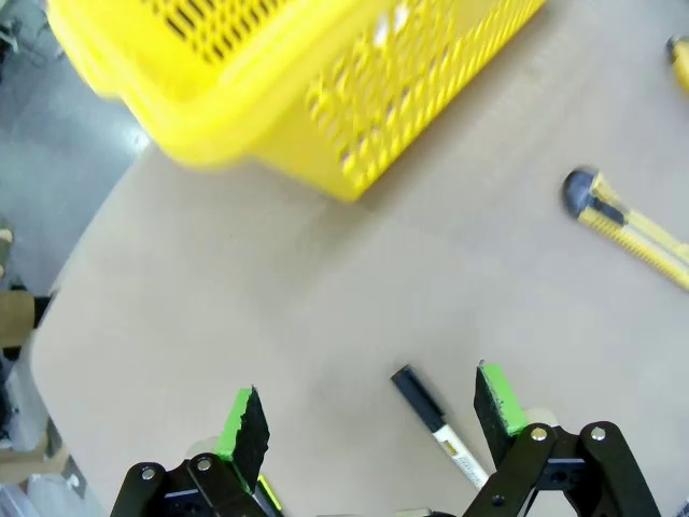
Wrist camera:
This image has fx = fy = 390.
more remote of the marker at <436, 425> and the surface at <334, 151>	The marker at <436, 425>
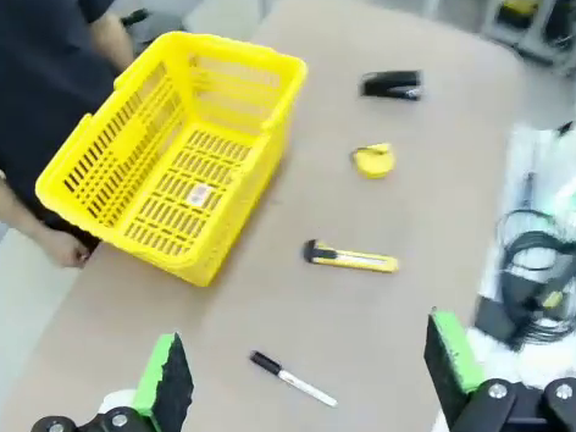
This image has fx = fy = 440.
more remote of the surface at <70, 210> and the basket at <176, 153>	The basket at <176, 153>
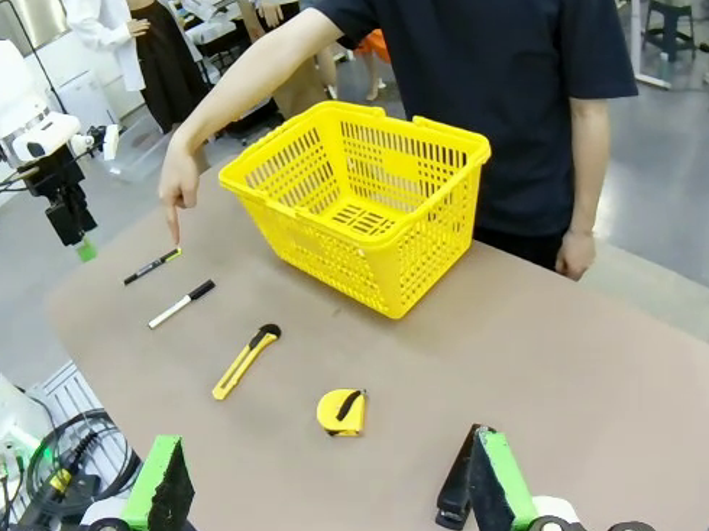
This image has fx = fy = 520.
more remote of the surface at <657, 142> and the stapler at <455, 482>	The surface at <657, 142>
